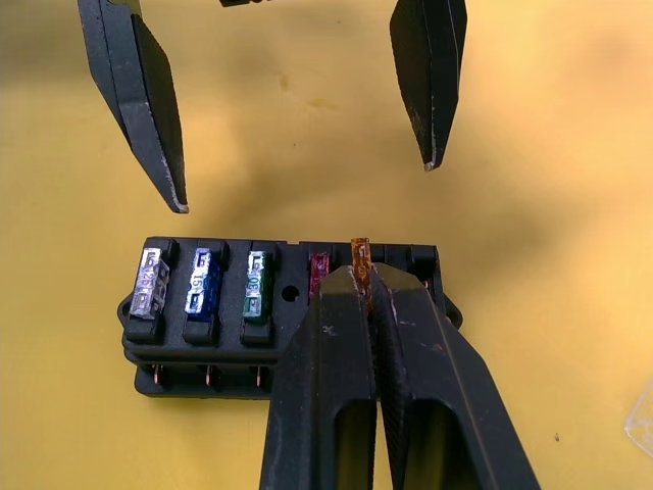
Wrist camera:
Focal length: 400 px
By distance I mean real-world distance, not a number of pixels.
(1) The spot at 613,448 from the spot at 348,104, distance? Roughly is fine. Use a full sentence.
Solution: The spot at 348,104 lies at a distance from the spot at 613,448 of about 17cm.
(2) Tell me the distance from the viewpoint to the spot at 346,359. Roughly is fine. Use a full sentence.
Solution: Seen from the camera, the spot at 346,359 lies at a depth of 6cm.
(3) Please tell me the depth of the spot at 613,448 as seen from the camera. Roughly is fine. Tell me briefly.
Solution: The spot at 613,448 is at a depth of 13cm.
(4) what depth is the spot at 305,168 at
Roughly is fine. Tell me briefly.
Solution: The camera is separated from the spot at 305,168 by 17cm.
(5) Less than 8cm between the lens and the spot at 348,104? Write 1 for yes and 0 for no.
Solution: 0
(6) Which one's further back, the spot at 237,271 or the spot at 280,228? Use a full sentence.
Solution: Between the spot at 237,271 and the spot at 280,228, the greater distance from the camera belongs to the spot at 280,228.
